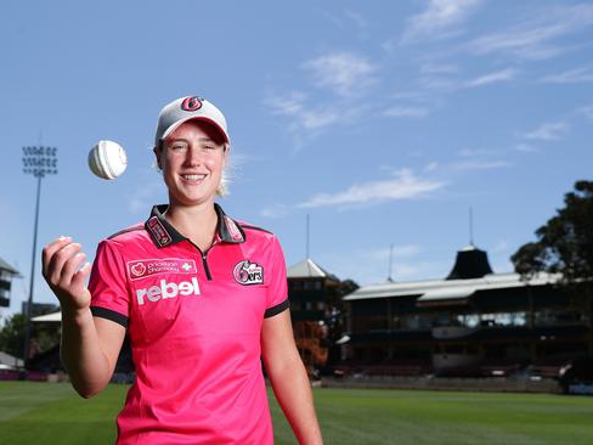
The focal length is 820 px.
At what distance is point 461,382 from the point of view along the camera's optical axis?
58674 millimetres

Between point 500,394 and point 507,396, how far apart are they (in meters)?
5.36

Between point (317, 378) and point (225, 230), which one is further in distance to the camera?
point (317, 378)

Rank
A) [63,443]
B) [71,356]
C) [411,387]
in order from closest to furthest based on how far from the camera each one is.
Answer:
[71,356] → [63,443] → [411,387]

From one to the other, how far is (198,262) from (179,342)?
309 mm

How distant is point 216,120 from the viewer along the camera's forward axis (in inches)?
117

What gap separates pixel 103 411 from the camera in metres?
24.0

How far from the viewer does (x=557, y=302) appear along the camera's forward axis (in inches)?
2660

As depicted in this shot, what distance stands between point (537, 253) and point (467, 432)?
39.2 metres

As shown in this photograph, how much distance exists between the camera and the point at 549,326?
217 feet

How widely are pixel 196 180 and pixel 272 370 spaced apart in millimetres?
774

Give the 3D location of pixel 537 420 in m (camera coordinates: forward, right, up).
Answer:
(23.40, 6.94, -5.68)

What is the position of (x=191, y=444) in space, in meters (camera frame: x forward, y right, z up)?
(2.68, -0.34, -0.72)

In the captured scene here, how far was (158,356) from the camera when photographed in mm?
2765

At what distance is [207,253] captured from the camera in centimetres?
295

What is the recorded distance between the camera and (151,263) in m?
2.84

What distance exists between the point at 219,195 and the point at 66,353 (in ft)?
2.99

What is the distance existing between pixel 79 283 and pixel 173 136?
33.4 inches

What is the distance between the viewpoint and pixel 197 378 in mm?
2734

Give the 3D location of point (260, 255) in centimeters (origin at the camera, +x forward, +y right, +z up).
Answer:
(305, -13, -12)

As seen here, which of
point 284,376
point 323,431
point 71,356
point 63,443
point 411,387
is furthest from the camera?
point 411,387

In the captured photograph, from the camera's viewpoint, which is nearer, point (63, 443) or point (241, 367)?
point (241, 367)

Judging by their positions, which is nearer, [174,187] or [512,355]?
[174,187]
